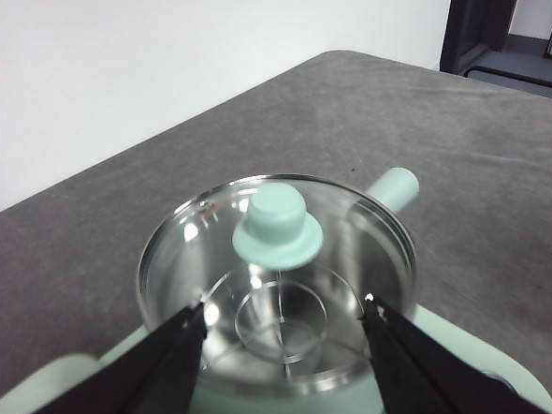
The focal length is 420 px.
**Determine the distance from point (372, 320) to the knob seen at (278, 229). Tell me briefly.**
Estimated: 11.2 cm.

**How far does the camera sit from the knob seen at (278, 229)? Tell me briefly.**
Somewhere near 21.6 cm.

**does point (372, 320) sit closer to the lens than point (283, 299) does**
Yes.

**Which of point (187, 51) and point (196, 304) is the camera farther from? Tell me briefly.**
Point (187, 51).

**So how far away from us is point (76, 269) in this picture? Tell me briefly.**
About 44.3 cm from the camera.

**How far back from the lens is point (260, 17)? Tell me briefly.**
Depth: 72.3 cm.

